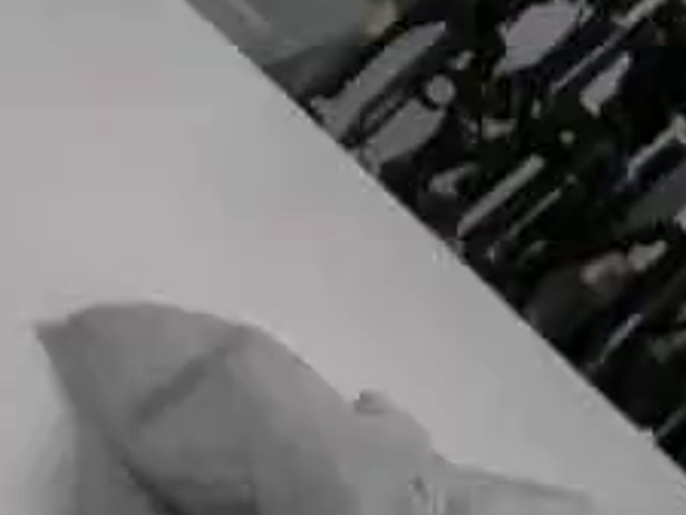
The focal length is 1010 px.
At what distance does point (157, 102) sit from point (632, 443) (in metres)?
0.48

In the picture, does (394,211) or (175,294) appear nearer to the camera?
(175,294)

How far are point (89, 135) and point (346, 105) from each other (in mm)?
983

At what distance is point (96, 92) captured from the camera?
0.38 meters

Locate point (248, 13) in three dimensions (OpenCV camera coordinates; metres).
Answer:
(-0.090, -0.222, 0.955)

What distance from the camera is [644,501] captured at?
2.197ft

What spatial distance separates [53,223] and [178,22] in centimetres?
26.9

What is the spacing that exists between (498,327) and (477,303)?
21mm

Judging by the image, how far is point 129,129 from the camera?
1.251 feet

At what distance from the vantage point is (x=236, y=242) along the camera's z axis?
0.39 metres

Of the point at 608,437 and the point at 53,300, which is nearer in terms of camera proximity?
the point at 53,300

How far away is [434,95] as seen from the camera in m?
1.17

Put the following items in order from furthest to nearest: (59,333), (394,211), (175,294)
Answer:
(394,211) > (175,294) > (59,333)

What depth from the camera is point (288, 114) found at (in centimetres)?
58.3

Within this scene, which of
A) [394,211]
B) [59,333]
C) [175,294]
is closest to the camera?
[59,333]

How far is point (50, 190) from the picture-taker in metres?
0.30

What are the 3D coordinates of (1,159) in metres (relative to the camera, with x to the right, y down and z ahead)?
(-0.098, -0.028, 0.286)

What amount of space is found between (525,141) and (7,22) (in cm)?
96.6

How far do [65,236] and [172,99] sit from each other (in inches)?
6.71

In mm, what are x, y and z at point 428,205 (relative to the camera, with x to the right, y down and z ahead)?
(104, -62, 1304)

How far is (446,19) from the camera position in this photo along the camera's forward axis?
119.8 cm

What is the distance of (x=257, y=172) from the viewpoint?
0.47 metres
